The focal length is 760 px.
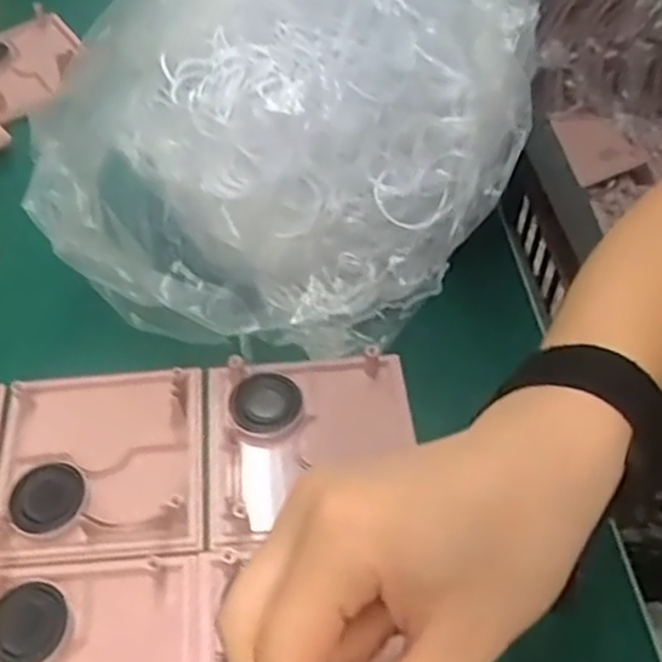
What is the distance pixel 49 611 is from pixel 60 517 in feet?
0.153

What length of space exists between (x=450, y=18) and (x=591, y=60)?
0.566 m

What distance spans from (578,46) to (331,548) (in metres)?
0.803

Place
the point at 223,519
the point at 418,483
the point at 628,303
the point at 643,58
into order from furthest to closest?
the point at 643,58, the point at 223,519, the point at 628,303, the point at 418,483

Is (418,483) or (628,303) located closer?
(418,483)

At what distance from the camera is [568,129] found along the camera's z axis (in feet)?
2.904

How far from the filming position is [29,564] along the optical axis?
0.355 metres

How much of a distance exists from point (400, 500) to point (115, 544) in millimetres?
205

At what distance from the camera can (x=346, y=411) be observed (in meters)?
0.411

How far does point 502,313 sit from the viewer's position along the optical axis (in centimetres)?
49.3

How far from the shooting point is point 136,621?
34.3 cm

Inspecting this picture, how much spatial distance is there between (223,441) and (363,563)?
0.205m

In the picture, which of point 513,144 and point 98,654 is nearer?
point 98,654

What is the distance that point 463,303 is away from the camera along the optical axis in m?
0.495

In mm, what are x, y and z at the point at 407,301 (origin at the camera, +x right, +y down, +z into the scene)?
(39, -16, 403)

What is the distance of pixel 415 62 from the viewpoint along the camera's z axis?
0.388 metres

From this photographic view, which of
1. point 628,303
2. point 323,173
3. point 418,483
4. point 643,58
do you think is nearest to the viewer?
point 418,483

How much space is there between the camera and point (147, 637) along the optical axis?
338 millimetres

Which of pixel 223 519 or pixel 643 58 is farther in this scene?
pixel 643 58

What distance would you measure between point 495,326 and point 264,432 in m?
0.179

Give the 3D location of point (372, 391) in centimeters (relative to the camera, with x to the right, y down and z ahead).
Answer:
(2.2, 3.3, 42.2)

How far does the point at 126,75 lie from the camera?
419mm

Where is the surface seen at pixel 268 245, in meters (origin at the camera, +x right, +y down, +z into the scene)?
(-0.035, -0.047, 0.416)
